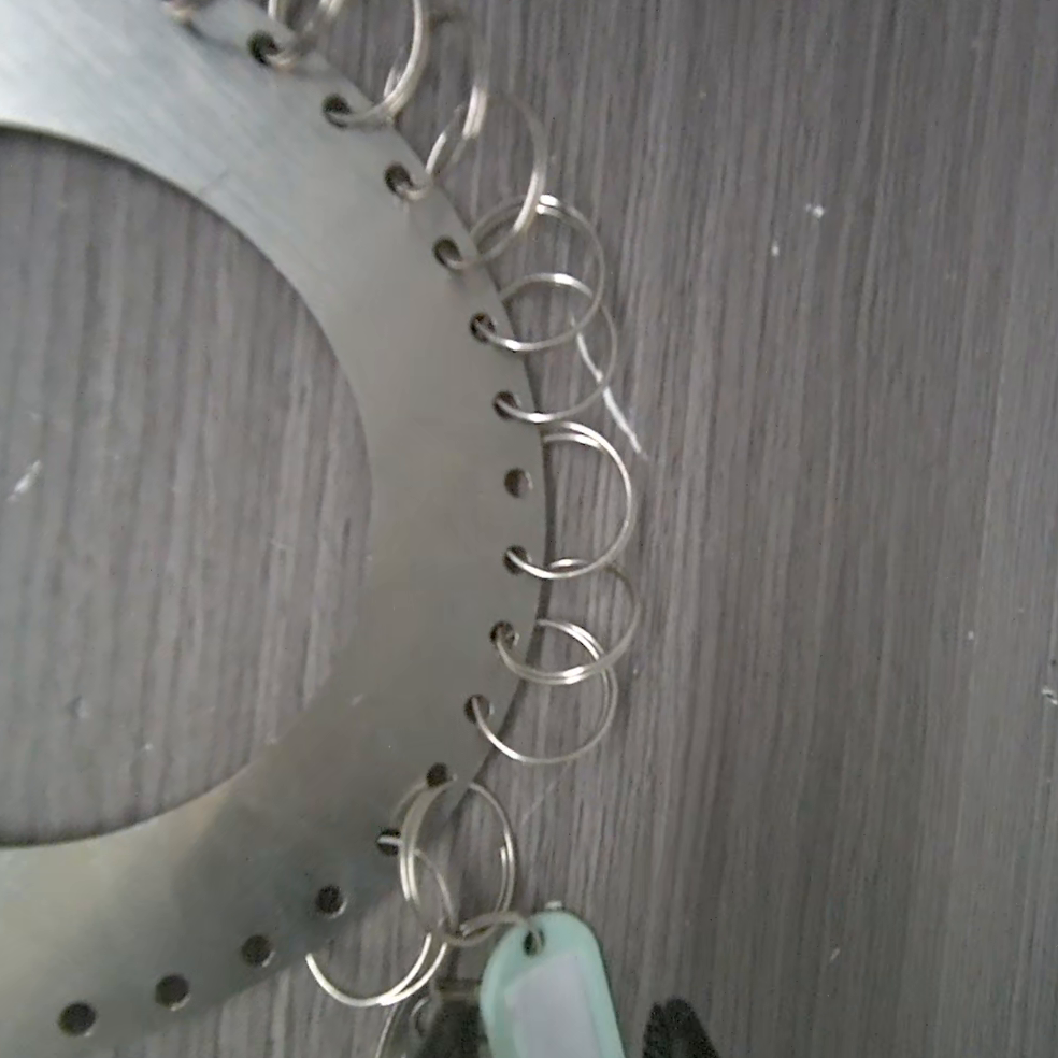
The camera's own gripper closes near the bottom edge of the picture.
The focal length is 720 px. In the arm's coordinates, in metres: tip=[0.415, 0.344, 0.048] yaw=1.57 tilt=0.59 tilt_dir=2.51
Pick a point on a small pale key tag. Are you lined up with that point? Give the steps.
Small pale key tag: at (547, 1012)
Spot straight below the gripper: (502, 951)
Gap right in the picture: about 0.007 m
Gap up in the picture: about -0.010 m
Picture right, in the arm's axes = (cos(yaw), sin(yaw)) = (cos(1.57), sin(1.57)) = (0.001, 1.000)
Picture up, in the arm's axes = (-sin(yaw), cos(yaw)) = (-1.000, 0.001)
Move = gap right * picture right + gap up * picture up = 0.007 * (0.001, 1.000) + (-0.010) * (-1.000, 0.001) = (0.010, 0.007) m
Goal = tip + move = (0.415, 0.344) + (0.010, 0.007) = (0.425, 0.351) m
Length of the move = sqrt(0.010^2 + 0.007^2) = 0.012 m
Lined up (within 0.02 m)? 0.012 < 0.02, so yes
